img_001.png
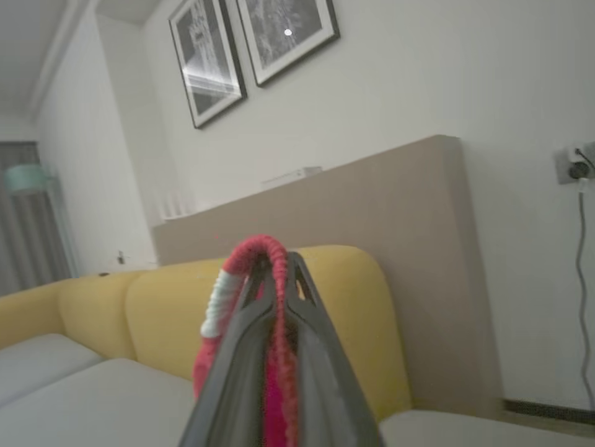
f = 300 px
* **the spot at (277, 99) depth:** 1.34 m.
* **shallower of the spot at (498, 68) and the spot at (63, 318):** The spot at (498, 68).
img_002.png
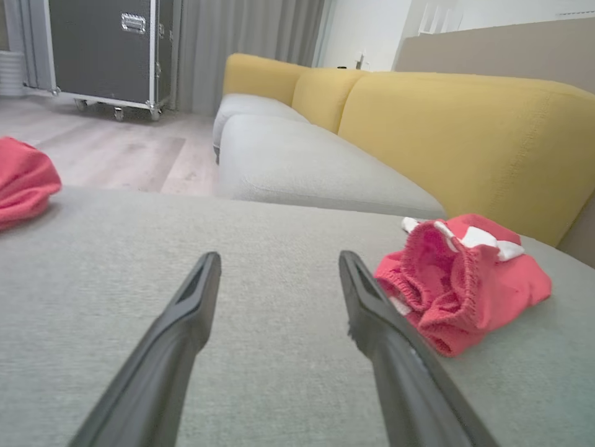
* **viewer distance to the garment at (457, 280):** 0.26 m.
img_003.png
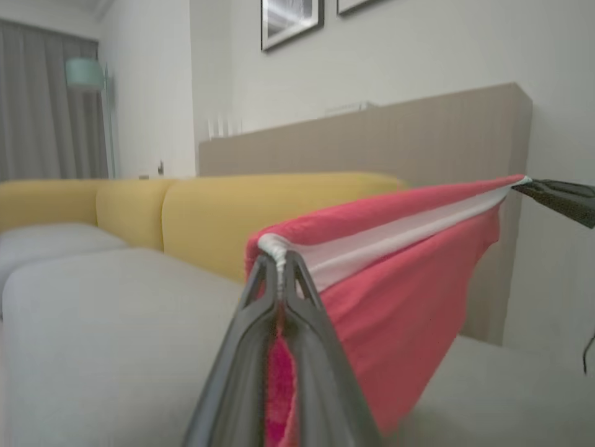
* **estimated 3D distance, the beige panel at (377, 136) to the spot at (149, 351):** 0.86 m.
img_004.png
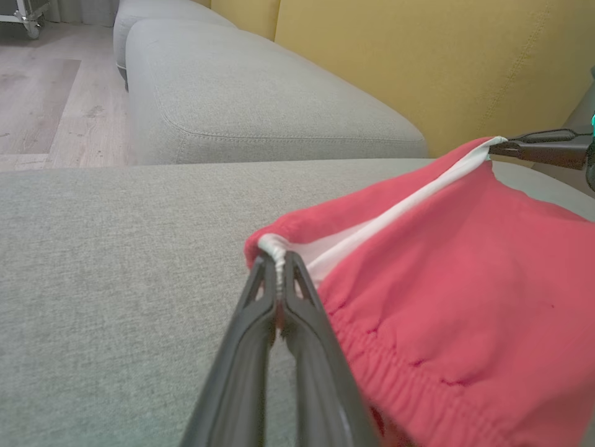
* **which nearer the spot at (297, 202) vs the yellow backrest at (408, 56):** The spot at (297, 202).
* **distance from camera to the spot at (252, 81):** 0.59 m.
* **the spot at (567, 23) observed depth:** 0.55 m.
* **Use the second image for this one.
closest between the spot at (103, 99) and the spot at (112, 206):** The spot at (112, 206).
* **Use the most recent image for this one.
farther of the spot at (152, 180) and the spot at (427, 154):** The spot at (427, 154).
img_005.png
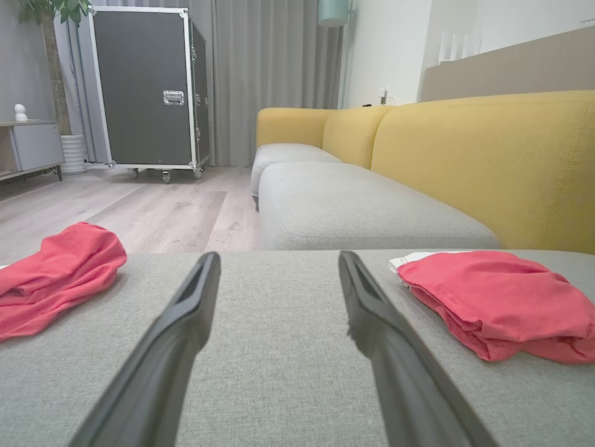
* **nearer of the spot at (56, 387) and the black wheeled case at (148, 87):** The spot at (56, 387).
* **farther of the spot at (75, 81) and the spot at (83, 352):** The spot at (75, 81).
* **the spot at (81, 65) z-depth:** 3.09 m.
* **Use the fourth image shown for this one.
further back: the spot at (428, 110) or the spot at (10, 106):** The spot at (10, 106).
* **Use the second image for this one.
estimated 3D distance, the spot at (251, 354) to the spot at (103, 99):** 2.69 m.
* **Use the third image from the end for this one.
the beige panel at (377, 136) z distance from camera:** 0.98 m.
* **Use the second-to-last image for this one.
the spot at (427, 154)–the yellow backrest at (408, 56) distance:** 0.27 m.
